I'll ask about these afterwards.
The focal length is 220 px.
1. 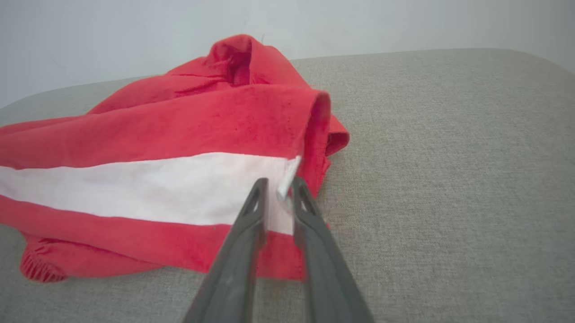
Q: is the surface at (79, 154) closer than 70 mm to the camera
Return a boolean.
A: False
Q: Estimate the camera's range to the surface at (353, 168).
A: 175 mm.
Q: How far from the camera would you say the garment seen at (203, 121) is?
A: 136 mm.
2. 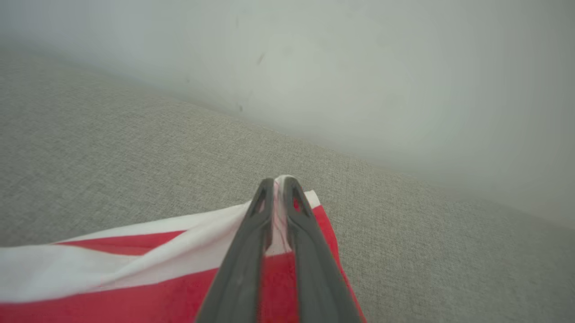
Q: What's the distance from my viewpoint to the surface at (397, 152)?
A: 341 mm.
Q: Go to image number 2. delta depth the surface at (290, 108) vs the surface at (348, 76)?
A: 59 mm.
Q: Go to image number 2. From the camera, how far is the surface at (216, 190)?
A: 146 mm.
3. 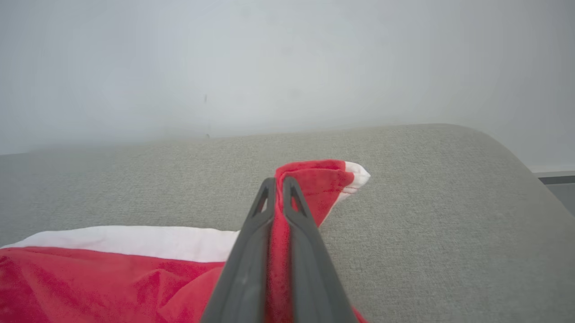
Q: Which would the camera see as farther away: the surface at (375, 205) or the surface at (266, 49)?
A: The surface at (266, 49).
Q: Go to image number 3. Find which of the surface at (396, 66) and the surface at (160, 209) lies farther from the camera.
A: The surface at (396, 66).
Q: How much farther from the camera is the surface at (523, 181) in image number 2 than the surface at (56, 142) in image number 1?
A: 156 mm.
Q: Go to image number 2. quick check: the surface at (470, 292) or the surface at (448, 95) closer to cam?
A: The surface at (470, 292).
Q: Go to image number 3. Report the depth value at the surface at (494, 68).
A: 369 mm.
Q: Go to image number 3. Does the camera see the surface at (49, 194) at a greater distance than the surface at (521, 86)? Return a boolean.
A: False
